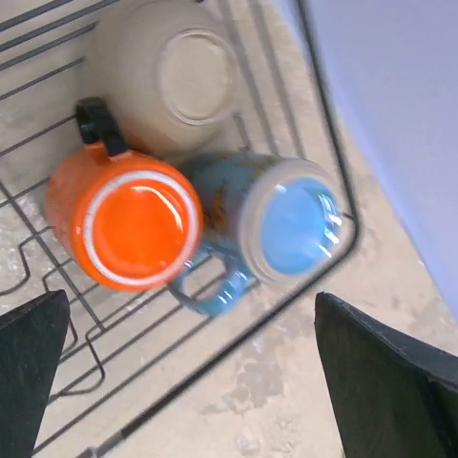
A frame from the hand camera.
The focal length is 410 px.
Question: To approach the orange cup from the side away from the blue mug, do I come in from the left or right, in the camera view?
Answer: Left.

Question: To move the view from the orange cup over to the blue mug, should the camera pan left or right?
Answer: Right.

